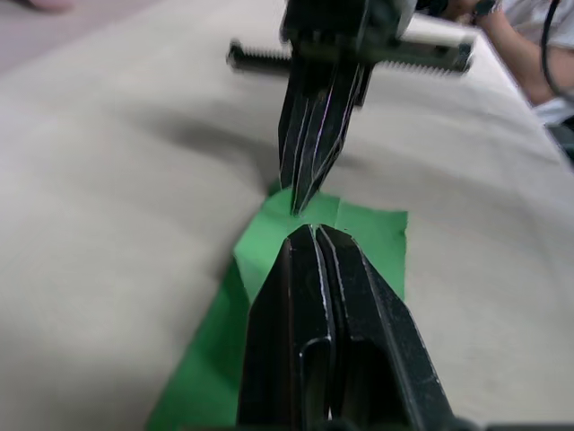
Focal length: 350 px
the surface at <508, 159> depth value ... 244 mm
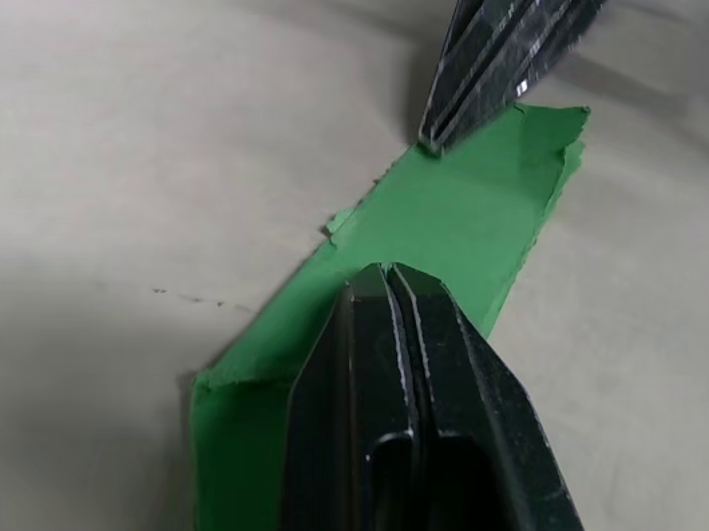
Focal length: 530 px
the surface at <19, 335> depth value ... 89 mm
